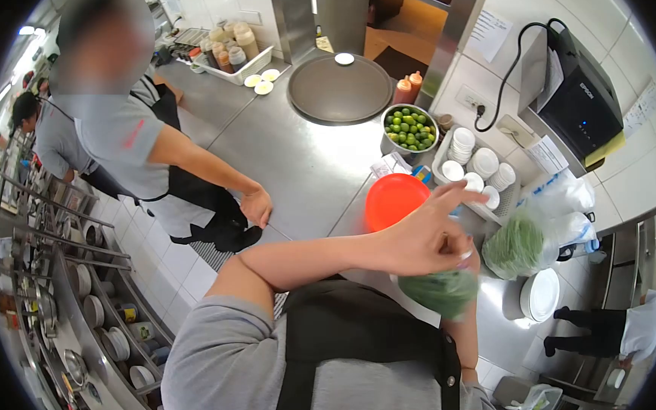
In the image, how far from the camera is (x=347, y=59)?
835mm

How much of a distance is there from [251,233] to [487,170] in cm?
129.6

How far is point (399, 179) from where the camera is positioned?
47.9 centimetres

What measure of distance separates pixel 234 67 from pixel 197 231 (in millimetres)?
658

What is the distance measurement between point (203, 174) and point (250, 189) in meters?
0.154

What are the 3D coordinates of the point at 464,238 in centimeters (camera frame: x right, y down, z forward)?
(16.6, 4.1, 24.8)

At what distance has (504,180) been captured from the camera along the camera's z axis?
1.924 feet

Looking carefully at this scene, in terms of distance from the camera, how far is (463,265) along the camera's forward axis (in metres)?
0.252

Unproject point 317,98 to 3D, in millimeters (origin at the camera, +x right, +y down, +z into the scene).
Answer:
(-42, -393, 799)

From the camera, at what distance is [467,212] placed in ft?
2.176

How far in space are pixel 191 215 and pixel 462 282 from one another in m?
0.749

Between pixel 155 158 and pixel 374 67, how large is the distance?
0.858 metres

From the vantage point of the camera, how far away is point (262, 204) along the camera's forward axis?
26.13 inches

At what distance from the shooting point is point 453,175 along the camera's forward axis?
2.057 ft

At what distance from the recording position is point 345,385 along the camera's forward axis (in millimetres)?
166

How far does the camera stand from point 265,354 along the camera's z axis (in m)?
0.187

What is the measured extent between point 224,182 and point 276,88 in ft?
1.584

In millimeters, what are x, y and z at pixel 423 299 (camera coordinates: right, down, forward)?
(137, 136, 297)
